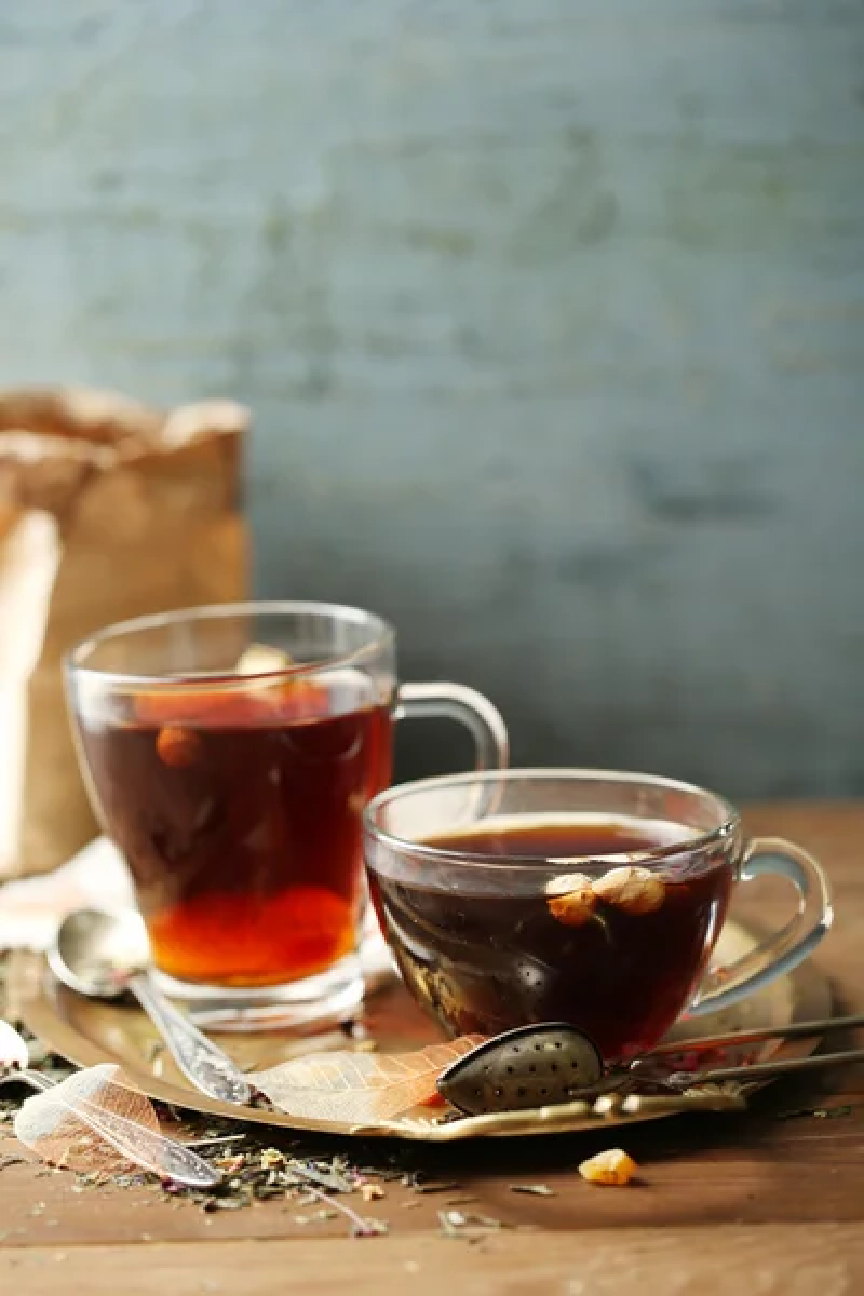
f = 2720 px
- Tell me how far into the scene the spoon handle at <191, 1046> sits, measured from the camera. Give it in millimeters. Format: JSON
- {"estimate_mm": 716}
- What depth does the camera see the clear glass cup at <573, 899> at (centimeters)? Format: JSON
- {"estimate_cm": 65.7}
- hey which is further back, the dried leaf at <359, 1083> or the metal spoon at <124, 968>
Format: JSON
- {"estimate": "metal spoon"}
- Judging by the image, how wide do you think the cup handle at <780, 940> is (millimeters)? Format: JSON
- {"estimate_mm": 27}
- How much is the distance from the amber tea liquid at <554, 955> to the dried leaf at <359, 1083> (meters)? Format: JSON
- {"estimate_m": 0.058}
